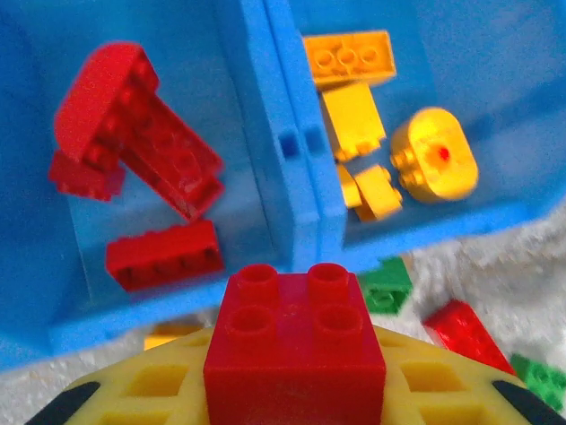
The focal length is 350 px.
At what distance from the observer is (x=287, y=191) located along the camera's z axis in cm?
14.2

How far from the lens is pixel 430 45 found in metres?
0.267

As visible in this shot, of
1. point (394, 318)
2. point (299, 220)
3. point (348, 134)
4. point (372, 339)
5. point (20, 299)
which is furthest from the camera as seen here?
point (394, 318)

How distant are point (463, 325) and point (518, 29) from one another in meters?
0.189

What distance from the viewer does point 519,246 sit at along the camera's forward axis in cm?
27.1

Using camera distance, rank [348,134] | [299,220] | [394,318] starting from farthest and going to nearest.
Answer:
[394,318] > [348,134] > [299,220]

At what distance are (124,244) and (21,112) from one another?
10.2cm

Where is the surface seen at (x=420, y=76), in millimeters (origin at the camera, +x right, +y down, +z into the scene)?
(106, -105, 269)

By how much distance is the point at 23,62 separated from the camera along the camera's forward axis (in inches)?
9.01

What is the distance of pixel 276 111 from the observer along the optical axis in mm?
143

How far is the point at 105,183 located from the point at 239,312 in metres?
0.186

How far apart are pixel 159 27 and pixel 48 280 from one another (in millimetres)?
184

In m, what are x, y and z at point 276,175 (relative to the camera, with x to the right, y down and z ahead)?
(-0.003, -0.017, 0.158)

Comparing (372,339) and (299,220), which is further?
(299,220)

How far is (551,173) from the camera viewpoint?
19.5 centimetres

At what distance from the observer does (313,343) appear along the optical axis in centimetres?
5.9

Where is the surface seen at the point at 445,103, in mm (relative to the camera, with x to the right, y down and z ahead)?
(124, -83, 265)

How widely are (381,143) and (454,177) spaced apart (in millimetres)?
57

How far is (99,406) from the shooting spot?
57 millimetres

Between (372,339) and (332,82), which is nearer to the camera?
(372,339)

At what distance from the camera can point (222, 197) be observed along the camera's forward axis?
9.71 inches

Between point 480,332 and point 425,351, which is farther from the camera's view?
point 480,332
